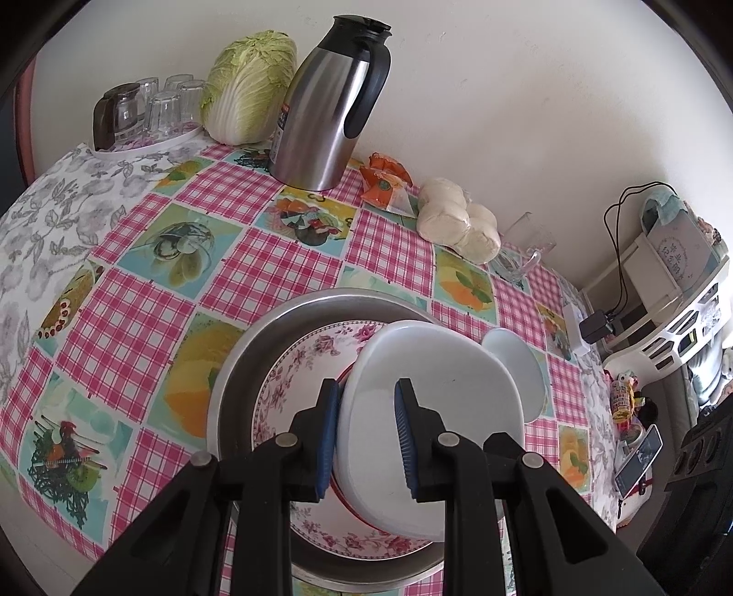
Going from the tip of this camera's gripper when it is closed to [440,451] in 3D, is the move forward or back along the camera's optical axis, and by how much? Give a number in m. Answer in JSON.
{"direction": "back", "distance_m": 0.059}

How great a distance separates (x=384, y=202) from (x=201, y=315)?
0.303 m

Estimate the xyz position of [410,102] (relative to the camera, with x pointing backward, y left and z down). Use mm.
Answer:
(-421, -86, -408)

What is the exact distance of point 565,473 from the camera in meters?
0.290

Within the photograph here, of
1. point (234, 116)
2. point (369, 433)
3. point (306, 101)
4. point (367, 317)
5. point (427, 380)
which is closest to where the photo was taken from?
point (369, 433)

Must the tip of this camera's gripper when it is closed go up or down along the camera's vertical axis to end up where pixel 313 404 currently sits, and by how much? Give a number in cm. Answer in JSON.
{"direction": "down", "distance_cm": 3.2}

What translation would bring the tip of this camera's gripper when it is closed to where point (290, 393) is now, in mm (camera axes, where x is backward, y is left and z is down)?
(-59, 53, 20)

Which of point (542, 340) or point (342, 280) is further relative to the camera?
point (542, 340)

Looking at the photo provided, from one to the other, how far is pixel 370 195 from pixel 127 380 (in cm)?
38.6

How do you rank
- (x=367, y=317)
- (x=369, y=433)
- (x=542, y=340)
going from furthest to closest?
(x=542, y=340)
(x=367, y=317)
(x=369, y=433)

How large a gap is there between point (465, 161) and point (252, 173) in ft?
1.378

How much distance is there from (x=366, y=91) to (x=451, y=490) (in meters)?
0.346

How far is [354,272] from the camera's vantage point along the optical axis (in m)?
0.331

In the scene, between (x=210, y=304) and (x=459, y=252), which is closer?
(x=210, y=304)

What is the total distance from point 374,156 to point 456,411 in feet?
1.455

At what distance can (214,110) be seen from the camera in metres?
0.304

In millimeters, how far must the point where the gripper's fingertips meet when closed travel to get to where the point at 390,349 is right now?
25

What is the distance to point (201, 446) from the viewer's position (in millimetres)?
175

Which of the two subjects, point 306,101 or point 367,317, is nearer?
point 367,317

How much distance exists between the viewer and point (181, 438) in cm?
17.1

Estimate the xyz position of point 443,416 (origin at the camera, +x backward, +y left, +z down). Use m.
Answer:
(-0.168, -0.050, 0.064)

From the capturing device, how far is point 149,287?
0.219 meters

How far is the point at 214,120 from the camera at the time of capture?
32.0 centimetres

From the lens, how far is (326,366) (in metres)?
0.214

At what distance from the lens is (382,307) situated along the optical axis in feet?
0.788

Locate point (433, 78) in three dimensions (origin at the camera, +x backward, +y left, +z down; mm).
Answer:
(-372, -126, -440)

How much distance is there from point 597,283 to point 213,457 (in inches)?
37.14
